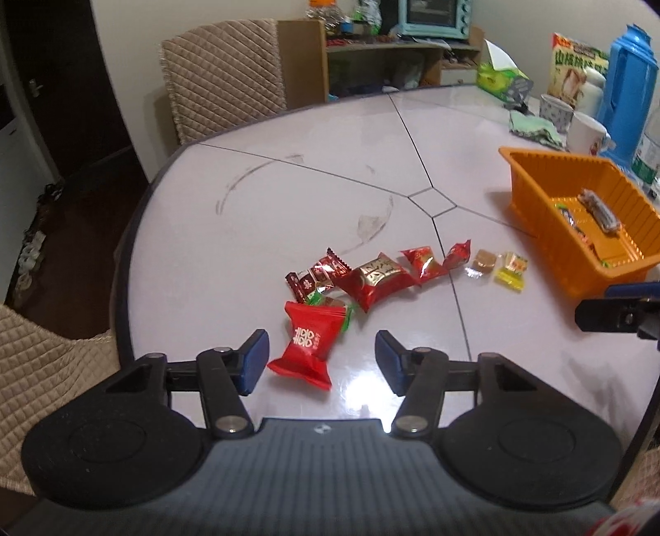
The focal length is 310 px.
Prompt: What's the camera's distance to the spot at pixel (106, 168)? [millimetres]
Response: About 2111 millimeters.

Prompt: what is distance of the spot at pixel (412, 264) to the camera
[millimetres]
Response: 279 millimeters.

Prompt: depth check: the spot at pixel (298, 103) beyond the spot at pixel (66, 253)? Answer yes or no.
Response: No.

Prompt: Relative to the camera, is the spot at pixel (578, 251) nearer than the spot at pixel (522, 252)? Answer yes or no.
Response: Yes.

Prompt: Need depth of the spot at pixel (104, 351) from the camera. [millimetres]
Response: 580 millimeters, roughly.

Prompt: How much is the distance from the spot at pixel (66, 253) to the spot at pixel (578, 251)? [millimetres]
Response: Just about 2235 millimeters.

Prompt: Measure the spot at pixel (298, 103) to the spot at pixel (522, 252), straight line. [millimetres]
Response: Close to 1207 millimeters.

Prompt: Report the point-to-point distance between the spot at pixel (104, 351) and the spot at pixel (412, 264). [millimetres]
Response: About 710 millimeters.

